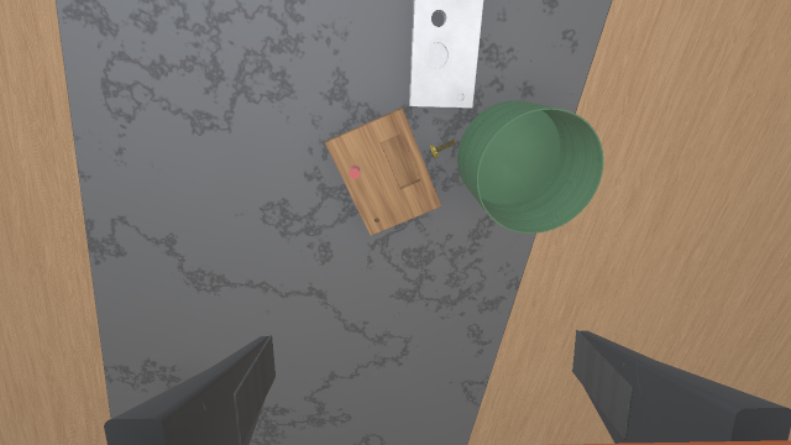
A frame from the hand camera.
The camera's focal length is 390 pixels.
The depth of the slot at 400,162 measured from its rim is 0.01 metres.
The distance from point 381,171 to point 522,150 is 0.16 metres.
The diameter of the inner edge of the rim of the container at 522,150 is 0.11 metres.
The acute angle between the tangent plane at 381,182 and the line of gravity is 90 deg.
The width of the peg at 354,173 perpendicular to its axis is 0.01 metres.
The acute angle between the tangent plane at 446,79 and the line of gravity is 90 deg.
